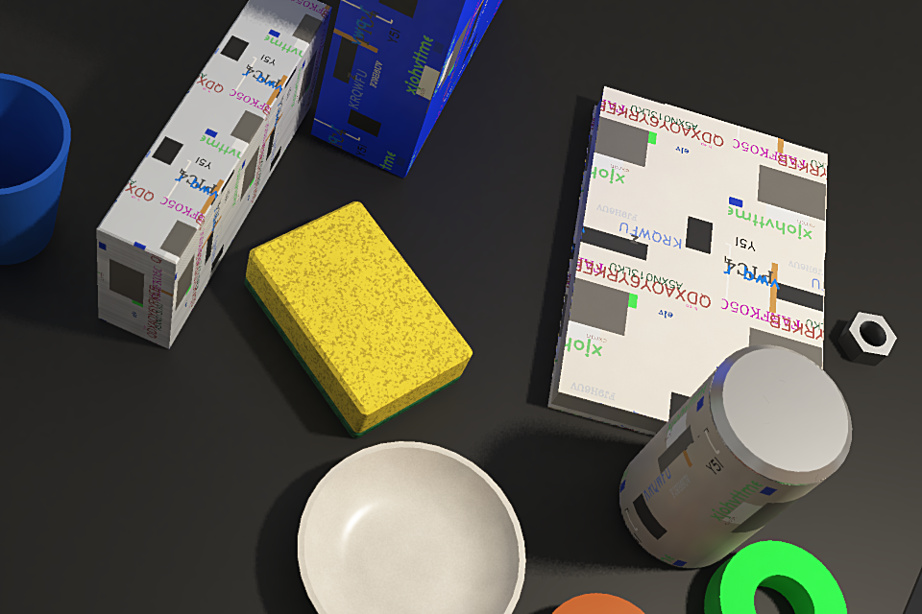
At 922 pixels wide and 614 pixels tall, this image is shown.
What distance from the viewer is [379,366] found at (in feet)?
1.97

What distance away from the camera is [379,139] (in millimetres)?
679

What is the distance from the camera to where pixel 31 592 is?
54.3cm

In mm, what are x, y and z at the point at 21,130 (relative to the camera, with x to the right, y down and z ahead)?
(-212, -85, 602)

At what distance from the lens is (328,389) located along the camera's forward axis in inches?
24.02

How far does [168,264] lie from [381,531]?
0.16 meters

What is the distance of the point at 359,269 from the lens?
24.64 inches

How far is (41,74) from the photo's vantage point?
676 mm

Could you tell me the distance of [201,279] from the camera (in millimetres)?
616

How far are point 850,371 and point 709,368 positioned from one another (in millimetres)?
100

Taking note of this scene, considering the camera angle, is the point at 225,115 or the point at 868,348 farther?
the point at 868,348

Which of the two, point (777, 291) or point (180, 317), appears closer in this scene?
point (180, 317)

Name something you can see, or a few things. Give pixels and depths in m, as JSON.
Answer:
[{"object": "book", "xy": [684, 259], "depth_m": 0.693}, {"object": "sponge", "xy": [356, 318], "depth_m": 0.612}]

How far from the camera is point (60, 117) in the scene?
1.884ft

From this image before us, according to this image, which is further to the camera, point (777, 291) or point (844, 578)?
point (777, 291)

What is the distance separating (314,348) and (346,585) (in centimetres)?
11.3

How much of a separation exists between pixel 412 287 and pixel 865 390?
0.27 meters

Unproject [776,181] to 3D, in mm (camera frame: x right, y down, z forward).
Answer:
(187, -74, 738)
